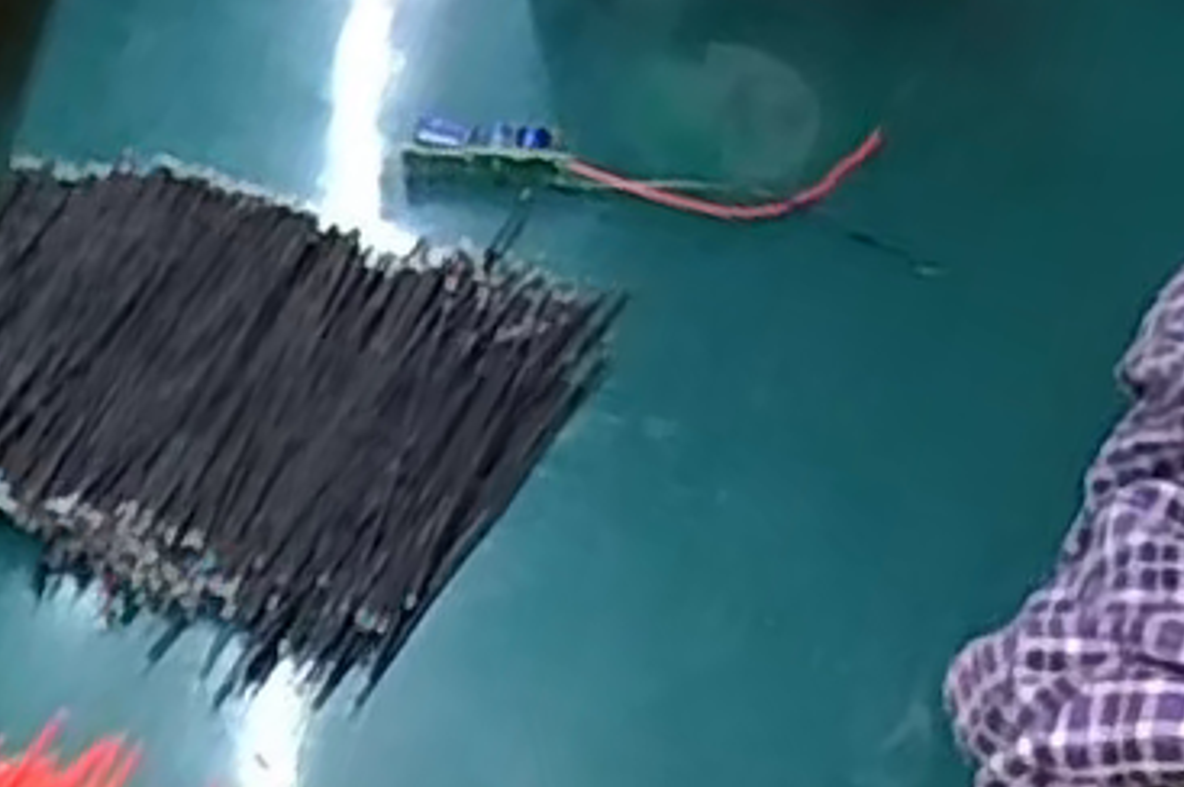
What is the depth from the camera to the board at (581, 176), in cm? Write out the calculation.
Edge pixels: (399, 155), (879, 151)
True size parallel to the image plane ≈ 12.1 cm
Size in the image = √((879 - 399)² + (155 - 151)²) = 480 px
Focal length ≈ 1870 px
Distance from the camera = focal length × true size / size in the image = 1870 × 12.1 / 480 = 47.1 cm
